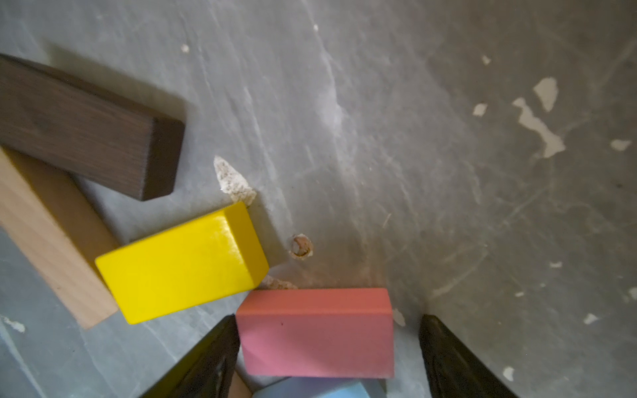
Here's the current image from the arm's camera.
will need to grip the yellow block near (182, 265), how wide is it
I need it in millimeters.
30
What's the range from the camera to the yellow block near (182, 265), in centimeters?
8.4
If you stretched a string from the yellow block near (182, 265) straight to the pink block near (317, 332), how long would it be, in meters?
0.056
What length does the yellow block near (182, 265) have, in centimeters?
6.2
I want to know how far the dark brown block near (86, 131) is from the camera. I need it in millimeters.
77
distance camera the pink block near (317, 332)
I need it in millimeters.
86
